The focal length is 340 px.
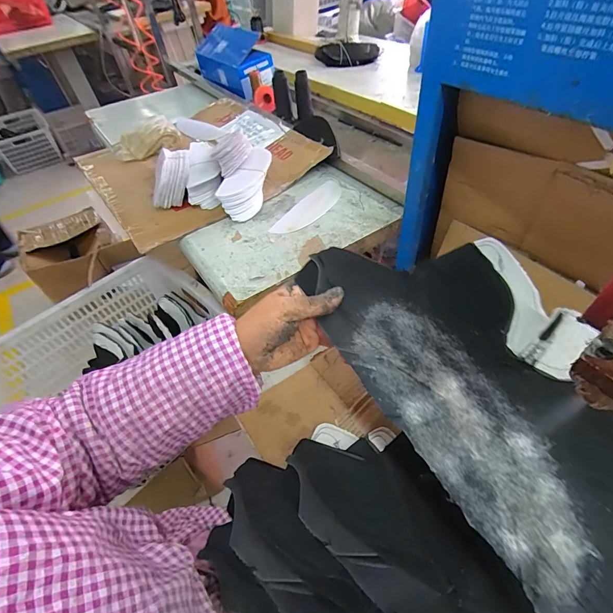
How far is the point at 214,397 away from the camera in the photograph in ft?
1.07

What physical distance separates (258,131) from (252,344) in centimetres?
78.6

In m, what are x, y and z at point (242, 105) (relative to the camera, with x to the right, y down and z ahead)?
(-0.184, -0.590, 1.023)

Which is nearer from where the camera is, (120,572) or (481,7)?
(120,572)

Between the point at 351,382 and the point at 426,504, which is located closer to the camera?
the point at 426,504

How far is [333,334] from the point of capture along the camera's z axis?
31.3 centimetres

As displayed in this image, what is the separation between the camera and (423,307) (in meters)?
0.31

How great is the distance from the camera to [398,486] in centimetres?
36.8

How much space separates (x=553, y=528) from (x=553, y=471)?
0.04 meters

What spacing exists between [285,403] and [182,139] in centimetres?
81.6

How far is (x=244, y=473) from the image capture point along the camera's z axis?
0.41 m

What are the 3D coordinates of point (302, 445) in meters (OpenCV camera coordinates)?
(-0.004, 0.172, 0.426)

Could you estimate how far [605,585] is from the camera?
7.47 inches

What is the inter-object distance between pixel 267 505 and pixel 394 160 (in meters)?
0.77

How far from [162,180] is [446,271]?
66.9cm

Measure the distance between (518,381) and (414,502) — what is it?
18.4cm

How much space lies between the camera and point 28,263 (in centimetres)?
147.1

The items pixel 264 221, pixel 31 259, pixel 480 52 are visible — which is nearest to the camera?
pixel 480 52

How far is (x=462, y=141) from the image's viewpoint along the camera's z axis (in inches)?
17.81

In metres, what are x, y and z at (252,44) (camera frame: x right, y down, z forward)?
(-0.173, -0.858, 1.140)

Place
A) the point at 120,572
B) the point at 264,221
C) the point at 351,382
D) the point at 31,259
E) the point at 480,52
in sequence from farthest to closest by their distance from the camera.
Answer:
the point at 31,259
the point at 264,221
the point at 351,382
the point at 480,52
the point at 120,572

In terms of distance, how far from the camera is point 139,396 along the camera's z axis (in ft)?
1.04

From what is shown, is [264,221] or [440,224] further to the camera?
[264,221]
